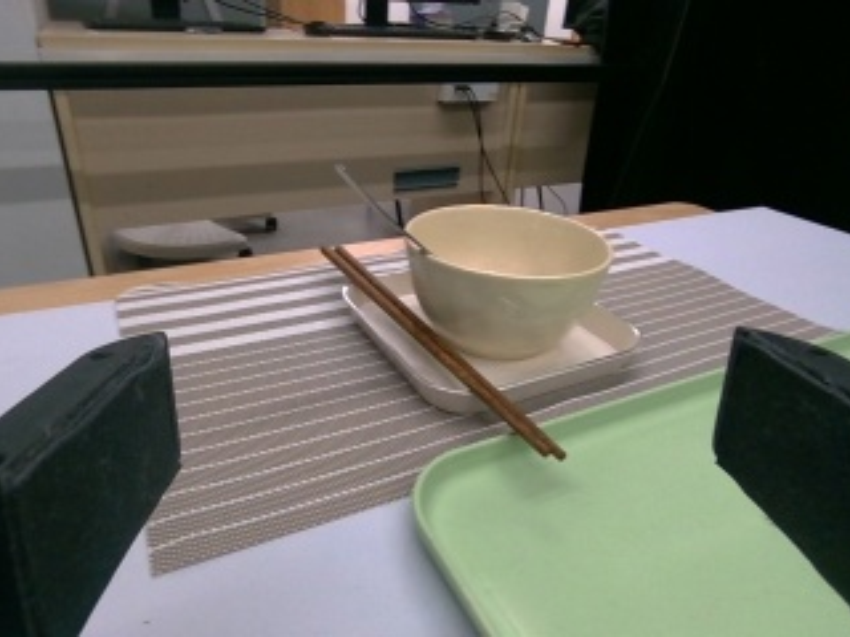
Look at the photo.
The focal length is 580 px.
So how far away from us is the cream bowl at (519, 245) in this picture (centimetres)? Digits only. 38.8
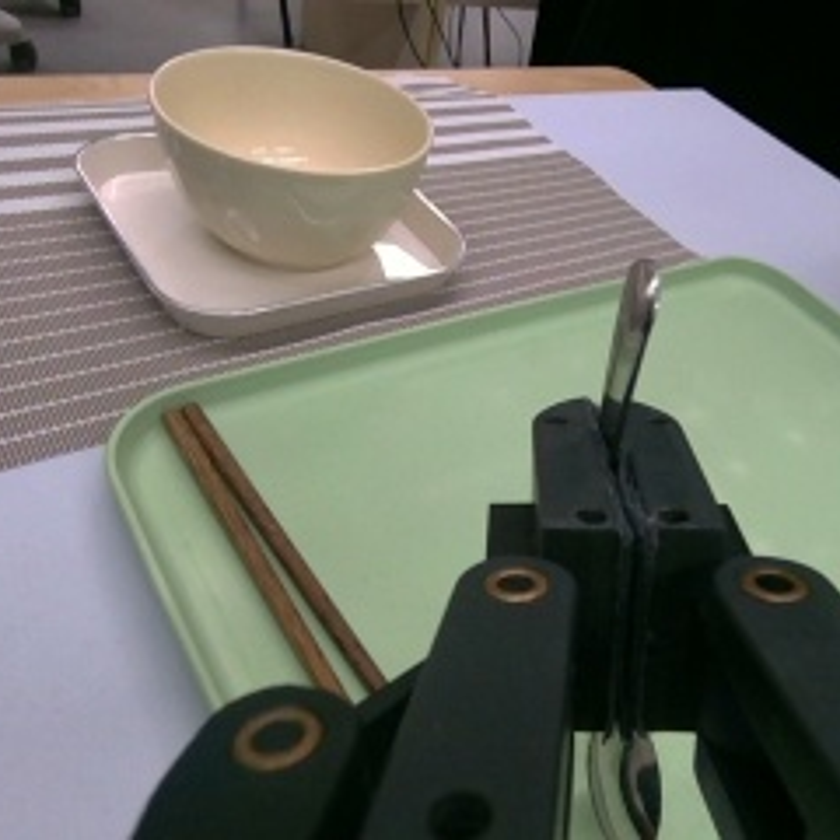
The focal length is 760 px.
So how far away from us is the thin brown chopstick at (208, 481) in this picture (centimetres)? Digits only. 25.1
